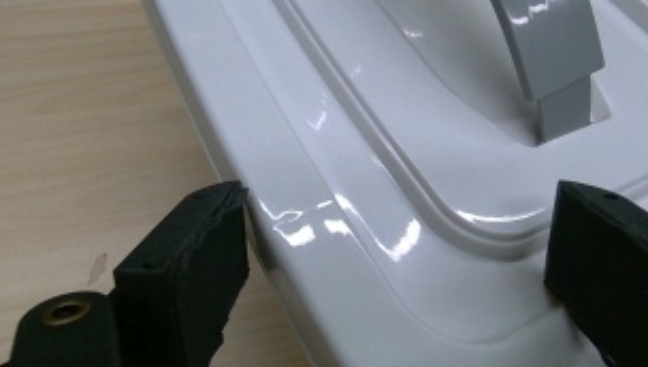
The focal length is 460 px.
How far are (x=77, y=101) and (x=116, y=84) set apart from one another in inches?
0.92

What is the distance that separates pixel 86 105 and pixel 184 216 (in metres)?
0.228

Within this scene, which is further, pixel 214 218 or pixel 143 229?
pixel 143 229

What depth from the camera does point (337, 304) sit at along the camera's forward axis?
3.56 inches

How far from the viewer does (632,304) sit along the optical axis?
7.4cm

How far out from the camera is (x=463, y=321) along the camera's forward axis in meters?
0.098

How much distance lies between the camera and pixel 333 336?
87 millimetres

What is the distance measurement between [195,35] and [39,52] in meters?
0.207

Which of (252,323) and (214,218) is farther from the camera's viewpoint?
(252,323)

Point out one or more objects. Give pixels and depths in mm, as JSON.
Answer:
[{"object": "white lid", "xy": [440, 199], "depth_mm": 117}]

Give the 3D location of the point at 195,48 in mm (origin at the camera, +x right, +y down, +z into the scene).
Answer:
(-37, -40, 139)

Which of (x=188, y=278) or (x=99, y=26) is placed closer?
(x=188, y=278)

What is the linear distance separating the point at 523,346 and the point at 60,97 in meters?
0.282

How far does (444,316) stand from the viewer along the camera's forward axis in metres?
0.099

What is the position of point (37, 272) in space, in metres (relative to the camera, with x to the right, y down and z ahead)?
(-0.131, 0.041, 0.221)

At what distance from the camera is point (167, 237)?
7.8 centimetres

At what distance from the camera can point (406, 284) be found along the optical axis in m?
0.105

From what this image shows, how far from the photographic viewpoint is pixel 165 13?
149 millimetres
